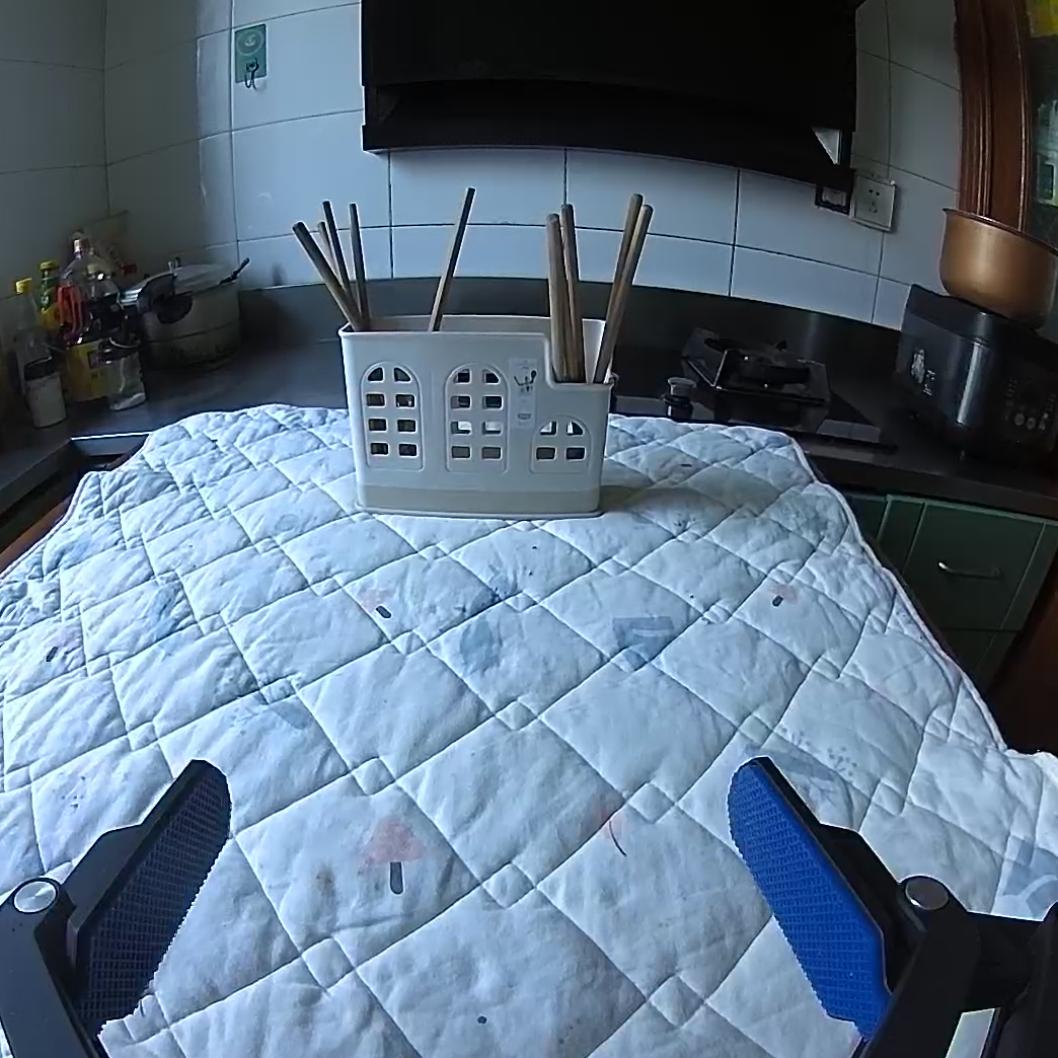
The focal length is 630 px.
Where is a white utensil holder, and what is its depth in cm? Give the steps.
Position in the image: (462, 421)
Edge pixels: (350, 416), (607, 416)
Size in the image = 607 − 350 = 257 px
Real size ≈ 18.7 cm
Distance from the camera = focal length × real size ÷ size in the image = 630 × 18.7 ÷ 257 = 45.8 cm
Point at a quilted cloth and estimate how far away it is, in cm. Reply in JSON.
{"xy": [478, 960], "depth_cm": 19.7}
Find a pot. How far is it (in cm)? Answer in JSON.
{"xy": [185, 306], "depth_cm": 92.2}
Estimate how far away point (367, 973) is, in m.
0.19
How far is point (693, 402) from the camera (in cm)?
80.2
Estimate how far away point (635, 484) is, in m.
0.52
